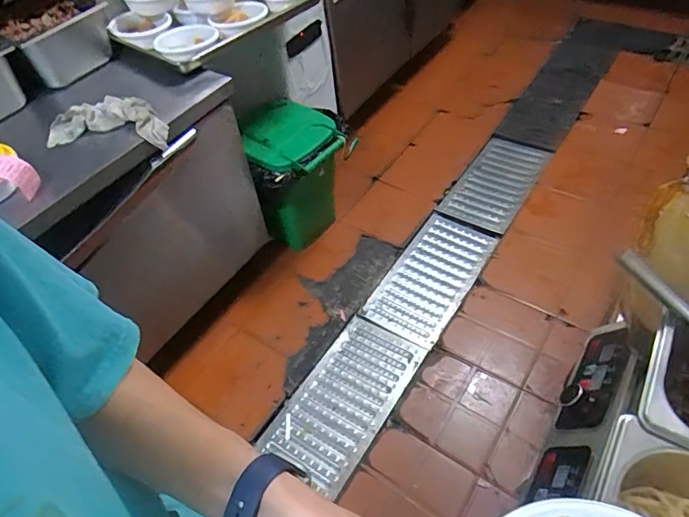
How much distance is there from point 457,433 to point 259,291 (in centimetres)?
88.0

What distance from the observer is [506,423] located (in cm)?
146.2

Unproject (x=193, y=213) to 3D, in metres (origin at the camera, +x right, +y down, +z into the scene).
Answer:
(-0.597, -0.177, 1.916)

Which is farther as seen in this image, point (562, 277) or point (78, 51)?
point (562, 277)

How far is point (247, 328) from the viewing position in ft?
5.804

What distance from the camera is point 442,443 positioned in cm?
145.1

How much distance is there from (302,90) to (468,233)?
3.022ft

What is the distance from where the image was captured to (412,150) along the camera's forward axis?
2.621 metres

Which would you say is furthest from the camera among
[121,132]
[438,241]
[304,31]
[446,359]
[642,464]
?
[438,241]

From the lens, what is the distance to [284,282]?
6.146 ft

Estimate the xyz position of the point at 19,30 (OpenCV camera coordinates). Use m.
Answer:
(-0.865, -0.607, 1.292)

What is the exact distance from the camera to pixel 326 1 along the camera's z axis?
1933 mm

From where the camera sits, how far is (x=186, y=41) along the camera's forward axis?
1406 millimetres

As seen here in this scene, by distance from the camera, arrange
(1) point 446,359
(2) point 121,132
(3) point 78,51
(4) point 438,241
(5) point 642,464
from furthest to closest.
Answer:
(4) point 438,241 → (1) point 446,359 → (3) point 78,51 → (2) point 121,132 → (5) point 642,464

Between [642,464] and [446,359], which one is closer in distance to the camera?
[642,464]

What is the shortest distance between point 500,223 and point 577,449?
5.506 feet

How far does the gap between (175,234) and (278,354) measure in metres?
0.684

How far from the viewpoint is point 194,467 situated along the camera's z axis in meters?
0.322

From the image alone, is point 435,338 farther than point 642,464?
Yes

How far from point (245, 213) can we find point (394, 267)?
2.084ft

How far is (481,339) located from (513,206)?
798mm

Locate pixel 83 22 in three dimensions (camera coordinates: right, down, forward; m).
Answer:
(-0.750, -0.679, 1.396)

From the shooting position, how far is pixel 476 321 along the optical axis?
171.4 centimetres
